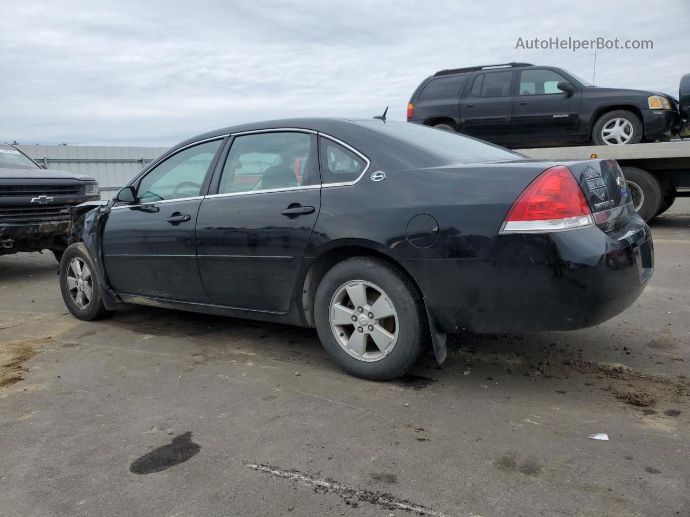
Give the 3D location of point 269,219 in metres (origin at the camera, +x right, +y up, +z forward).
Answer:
(-0.48, 0.24, 3.79)

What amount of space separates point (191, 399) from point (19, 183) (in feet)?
18.8

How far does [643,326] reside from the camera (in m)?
4.49

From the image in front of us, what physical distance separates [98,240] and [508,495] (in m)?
3.97

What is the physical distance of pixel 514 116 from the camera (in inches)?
408

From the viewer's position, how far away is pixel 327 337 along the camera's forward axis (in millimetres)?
3652

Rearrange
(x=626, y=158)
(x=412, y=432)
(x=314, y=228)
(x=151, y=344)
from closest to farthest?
1. (x=412, y=432)
2. (x=314, y=228)
3. (x=151, y=344)
4. (x=626, y=158)

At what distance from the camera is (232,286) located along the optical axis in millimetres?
4070

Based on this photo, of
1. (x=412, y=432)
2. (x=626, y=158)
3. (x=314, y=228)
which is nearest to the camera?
(x=412, y=432)

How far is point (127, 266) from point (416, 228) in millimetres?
2653

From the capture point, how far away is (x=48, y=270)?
29.2ft

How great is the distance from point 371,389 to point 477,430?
2.46 ft

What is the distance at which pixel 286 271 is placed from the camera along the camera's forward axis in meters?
3.76

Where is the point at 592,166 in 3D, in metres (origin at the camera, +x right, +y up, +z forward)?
(1.34, 0.50, 3.23)

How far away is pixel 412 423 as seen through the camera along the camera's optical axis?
299 centimetres

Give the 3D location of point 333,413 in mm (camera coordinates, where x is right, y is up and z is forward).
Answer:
(-61, -818, 3158)

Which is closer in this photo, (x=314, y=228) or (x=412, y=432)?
(x=412, y=432)

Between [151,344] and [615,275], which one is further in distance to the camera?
[151,344]

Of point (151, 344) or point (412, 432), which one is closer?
point (412, 432)

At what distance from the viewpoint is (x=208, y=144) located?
14.5ft

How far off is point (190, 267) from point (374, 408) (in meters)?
1.83

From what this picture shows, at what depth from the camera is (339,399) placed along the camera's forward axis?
10.9ft

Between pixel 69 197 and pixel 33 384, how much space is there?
519cm
